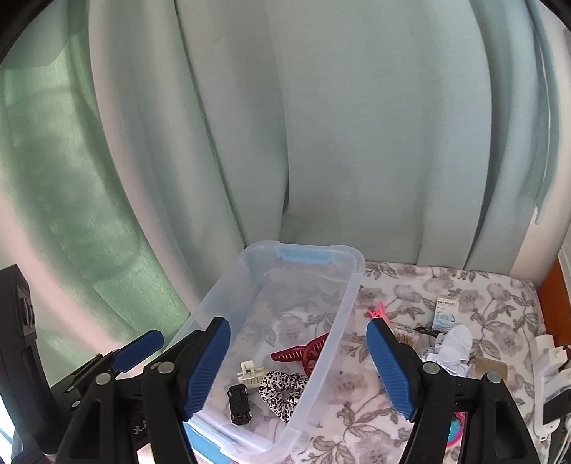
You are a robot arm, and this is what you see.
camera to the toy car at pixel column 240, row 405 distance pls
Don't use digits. Two hundred ninety-five millimetres.
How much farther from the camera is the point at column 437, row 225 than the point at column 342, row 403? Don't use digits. Seventy-three millimetres.
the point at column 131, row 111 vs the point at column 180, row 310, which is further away The point at column 180, row 310.
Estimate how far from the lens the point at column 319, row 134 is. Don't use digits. Three hundred thirty-nine millimetres.
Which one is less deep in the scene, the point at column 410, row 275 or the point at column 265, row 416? The point at column 265, row 416.
